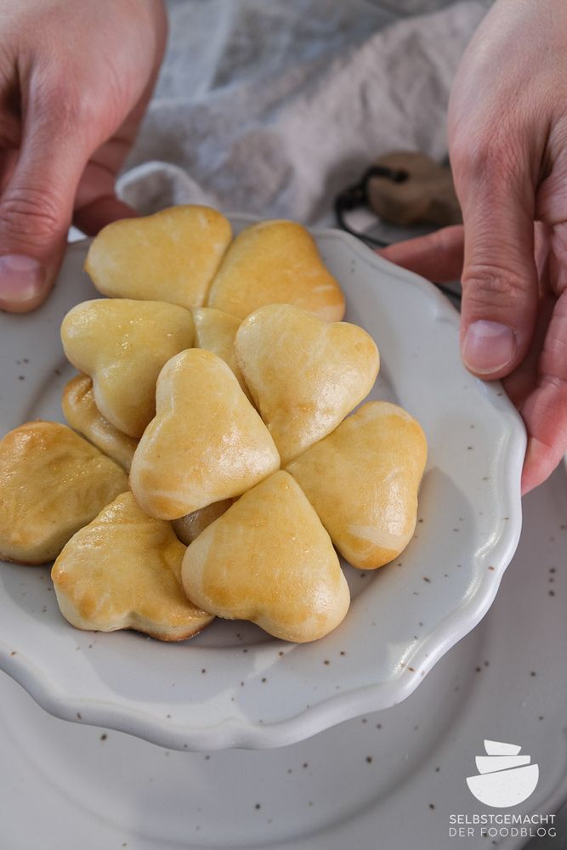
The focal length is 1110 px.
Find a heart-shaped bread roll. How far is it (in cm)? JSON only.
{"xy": [200, 440], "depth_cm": 33.3}
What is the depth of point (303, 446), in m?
0.352
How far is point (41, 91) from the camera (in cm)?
44.3
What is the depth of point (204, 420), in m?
0.335
